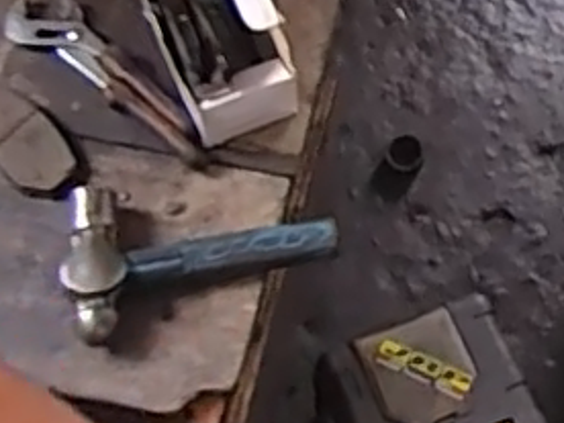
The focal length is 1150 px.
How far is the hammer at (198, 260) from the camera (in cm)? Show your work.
Edge pixels: (71, 213), (336, 250)
Actual size across the line of sight ~ 20.6 cm
Apparent size = sqrt((336 - 71)**2 + (250 - 213)**2) = 268 px
Depth = focal length * actual size / apparent size = 1150 * 20.6 / 268 = 88.4 cm
